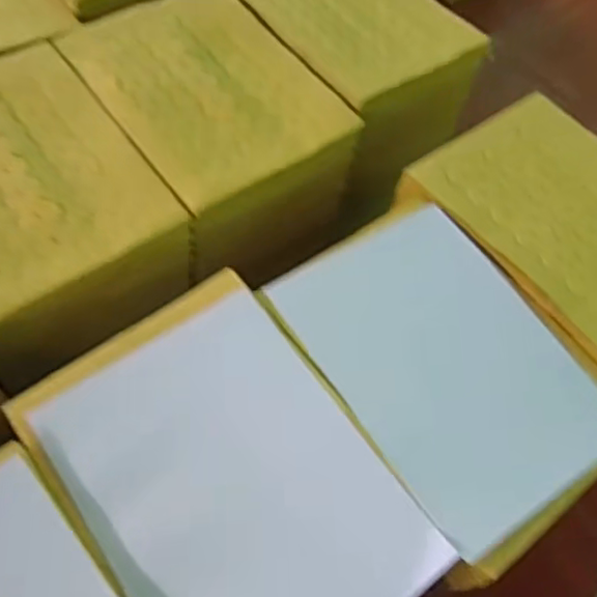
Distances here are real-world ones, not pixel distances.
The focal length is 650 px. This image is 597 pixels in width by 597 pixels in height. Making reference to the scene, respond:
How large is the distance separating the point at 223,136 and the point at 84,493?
209mm

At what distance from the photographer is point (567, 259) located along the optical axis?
33.9 cm

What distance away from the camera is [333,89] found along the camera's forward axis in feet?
1.310

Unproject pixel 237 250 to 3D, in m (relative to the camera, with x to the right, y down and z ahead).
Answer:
(-0.038, -0.030, 0.409)

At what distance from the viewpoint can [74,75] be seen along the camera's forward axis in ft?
1.279

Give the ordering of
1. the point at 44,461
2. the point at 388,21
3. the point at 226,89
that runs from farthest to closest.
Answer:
the point at 388,21, the point at 226,89, the point at 44,461

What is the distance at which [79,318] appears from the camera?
13.70 inches

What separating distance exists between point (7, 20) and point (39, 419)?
278 millimetres

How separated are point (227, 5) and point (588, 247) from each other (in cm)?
27.7

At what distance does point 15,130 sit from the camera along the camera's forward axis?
0.368 m

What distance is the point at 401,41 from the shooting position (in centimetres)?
42.5

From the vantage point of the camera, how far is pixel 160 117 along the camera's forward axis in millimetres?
377

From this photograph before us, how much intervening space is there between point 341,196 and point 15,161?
7.94 inches

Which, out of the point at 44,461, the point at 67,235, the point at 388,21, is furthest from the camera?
the point at 388,21

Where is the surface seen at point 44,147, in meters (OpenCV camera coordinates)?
(-0.141, -0.084, 0.364)

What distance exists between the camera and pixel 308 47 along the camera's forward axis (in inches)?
16.40

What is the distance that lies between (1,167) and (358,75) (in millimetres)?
216

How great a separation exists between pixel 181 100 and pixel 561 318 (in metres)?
0.246

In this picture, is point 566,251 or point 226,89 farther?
point 226,89

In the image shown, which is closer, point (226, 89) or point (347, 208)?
point (226, 89)

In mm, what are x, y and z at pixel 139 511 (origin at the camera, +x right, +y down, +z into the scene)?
(-63, 84, 260)

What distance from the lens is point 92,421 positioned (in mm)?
279

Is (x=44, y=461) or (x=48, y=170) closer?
(x=44, y=461)
